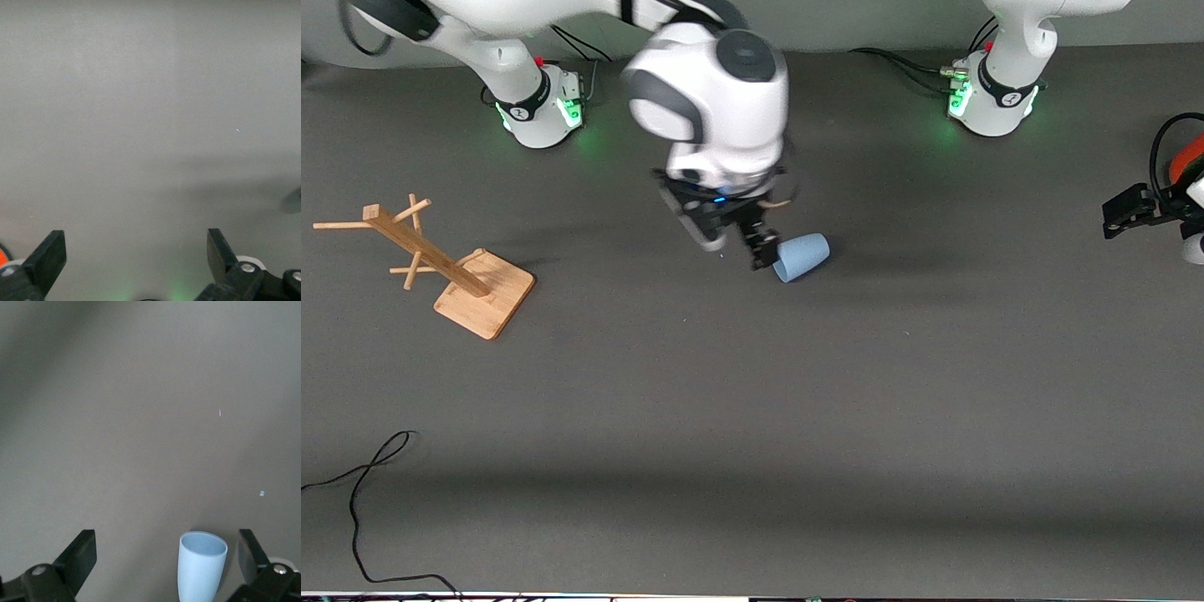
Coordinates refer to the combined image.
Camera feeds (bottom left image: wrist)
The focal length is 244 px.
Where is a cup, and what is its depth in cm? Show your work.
Location: (202, 564)
Opposite edges: (178, 565), (224, 567)
Apparent size = sqrt((224 - 178)^2 + (567 - 565)^2) = 46 px
Physical size: about 7.5 cm
Distance = focal length * physical size / apparent size = 244 * 7.5 / 46 = 39.8 cm
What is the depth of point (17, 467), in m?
0.455
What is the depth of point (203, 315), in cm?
43.0
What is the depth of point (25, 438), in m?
0.453
